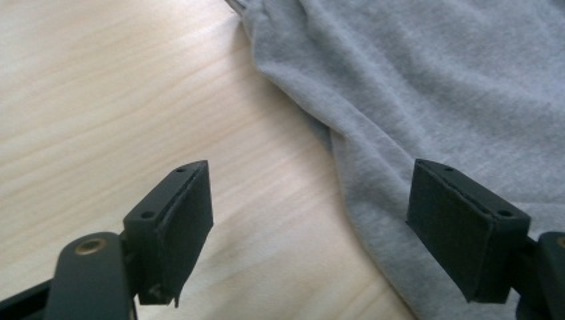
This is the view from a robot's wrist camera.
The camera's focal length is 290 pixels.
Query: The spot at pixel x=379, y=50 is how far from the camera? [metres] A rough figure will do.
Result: The depth is 0.17 m.
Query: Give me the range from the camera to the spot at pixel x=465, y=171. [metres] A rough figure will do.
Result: Estimated at 0.13 m.
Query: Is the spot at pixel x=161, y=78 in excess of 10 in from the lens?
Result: nope
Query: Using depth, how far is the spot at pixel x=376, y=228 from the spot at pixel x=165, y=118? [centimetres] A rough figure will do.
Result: Straight line: 12 cm.
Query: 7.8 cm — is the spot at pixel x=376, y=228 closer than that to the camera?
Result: nope
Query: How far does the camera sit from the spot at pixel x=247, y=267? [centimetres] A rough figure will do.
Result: Estimated at 12 cm.
